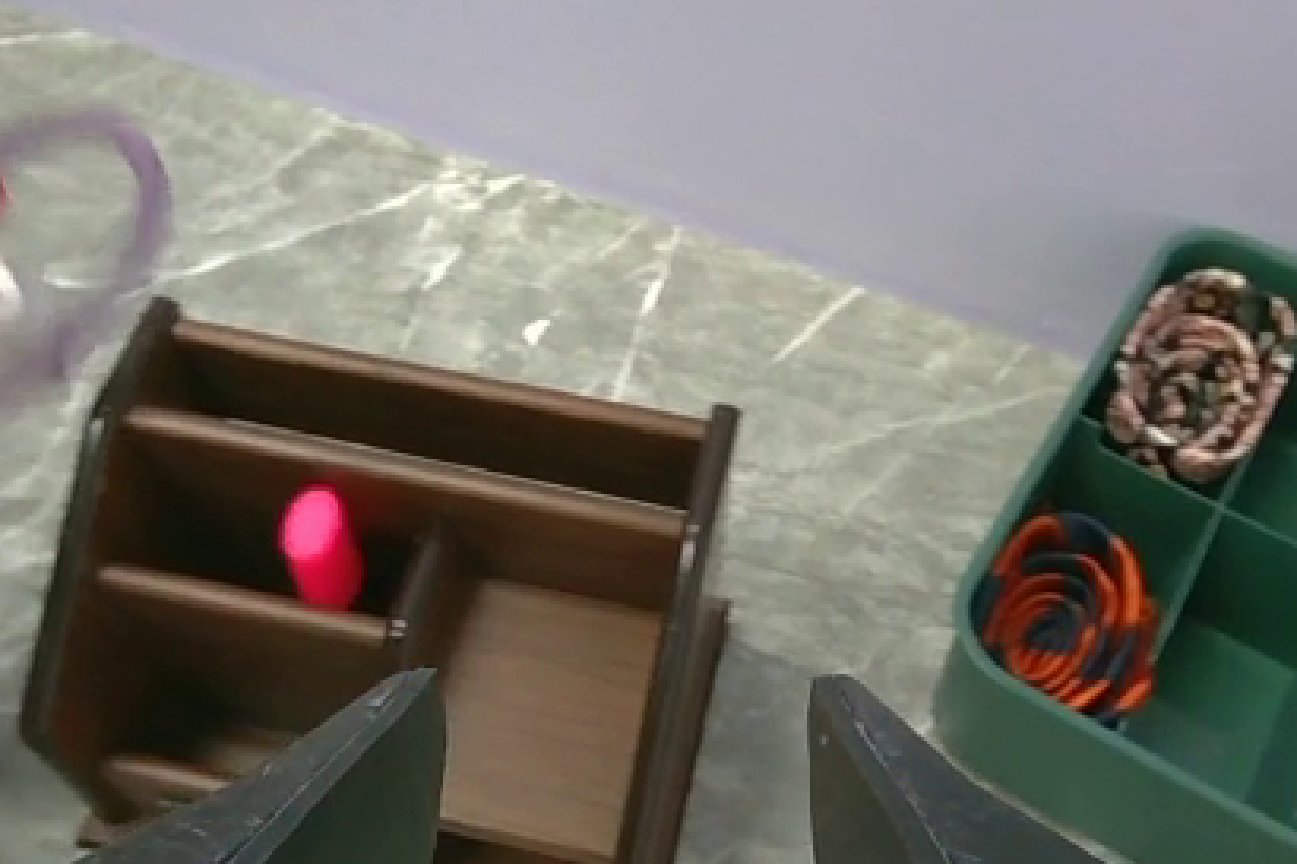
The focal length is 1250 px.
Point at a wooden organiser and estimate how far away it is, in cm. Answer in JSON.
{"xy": [536, 523], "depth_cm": 36.1}
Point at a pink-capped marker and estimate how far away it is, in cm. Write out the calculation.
Pixel: (317, 545)
Edges: (301, 493), (341, 610)
Apparent size = √((341 − 301)² + (610 − 493)²) = 124 px
Physical size ≈ 3.7 cm
Distance = focal length × physical size ÷ apparent size = 1250 × 3.7 ÷ 124 = 37.3 cm
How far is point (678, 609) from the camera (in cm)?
34.6
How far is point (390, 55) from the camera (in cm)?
60.5
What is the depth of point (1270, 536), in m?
0.44
